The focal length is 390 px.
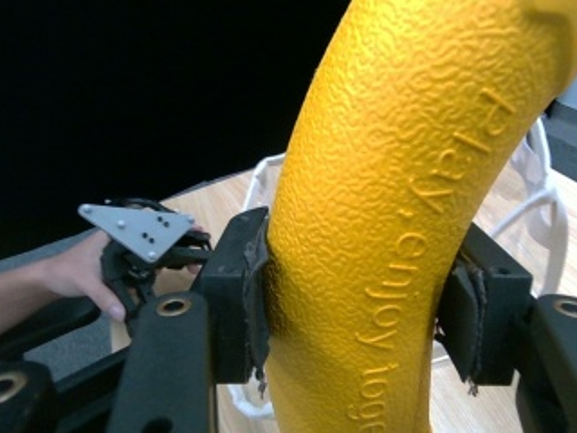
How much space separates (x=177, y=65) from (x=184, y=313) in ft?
3.785

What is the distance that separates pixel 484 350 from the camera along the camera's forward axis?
0.071 meters

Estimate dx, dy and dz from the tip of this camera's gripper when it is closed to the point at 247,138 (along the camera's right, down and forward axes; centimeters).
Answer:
(-14.7, -26.4, 118.8)

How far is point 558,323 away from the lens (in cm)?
6.1

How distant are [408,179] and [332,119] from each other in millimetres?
17

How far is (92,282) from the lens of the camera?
38.2 cm

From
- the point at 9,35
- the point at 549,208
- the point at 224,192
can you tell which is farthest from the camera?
the point at 9,35

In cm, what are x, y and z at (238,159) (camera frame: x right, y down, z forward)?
(-16.5, -19.2, 134.2)

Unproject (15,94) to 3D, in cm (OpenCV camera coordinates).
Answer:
(-69.7, -31.2, 104.7)

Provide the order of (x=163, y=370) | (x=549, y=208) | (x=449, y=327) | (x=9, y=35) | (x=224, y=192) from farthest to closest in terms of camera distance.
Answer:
(x=9, y=35), (x=224, y=192), (x=549, y=208), (x=449, y=327), (x=163, y=370)

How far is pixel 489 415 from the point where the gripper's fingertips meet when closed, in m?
0.289

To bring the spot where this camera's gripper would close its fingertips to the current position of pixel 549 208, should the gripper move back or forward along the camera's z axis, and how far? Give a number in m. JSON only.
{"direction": "forward", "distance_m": 0.102}

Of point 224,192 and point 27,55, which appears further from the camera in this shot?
point 27,55

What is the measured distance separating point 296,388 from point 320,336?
0.017 m

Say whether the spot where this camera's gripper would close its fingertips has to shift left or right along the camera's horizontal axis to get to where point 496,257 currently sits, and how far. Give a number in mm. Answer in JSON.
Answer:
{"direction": "right", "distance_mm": 25}

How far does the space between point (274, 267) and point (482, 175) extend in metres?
0.044

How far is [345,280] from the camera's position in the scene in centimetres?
7.3

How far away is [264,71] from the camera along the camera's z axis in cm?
117.4

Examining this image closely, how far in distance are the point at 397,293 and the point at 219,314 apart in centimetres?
3.4

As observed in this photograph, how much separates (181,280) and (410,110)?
18.42 inches

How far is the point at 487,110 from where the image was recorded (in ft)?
0.198

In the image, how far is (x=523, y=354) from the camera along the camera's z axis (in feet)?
0.224

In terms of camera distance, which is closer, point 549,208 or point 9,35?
point 549,208

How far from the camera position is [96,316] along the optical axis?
1.738ft

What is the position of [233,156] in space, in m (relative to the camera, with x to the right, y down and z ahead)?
(-0.181, -0.202, 1.329)

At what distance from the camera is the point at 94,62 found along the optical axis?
1.044m

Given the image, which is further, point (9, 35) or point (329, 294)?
point (9, 35)
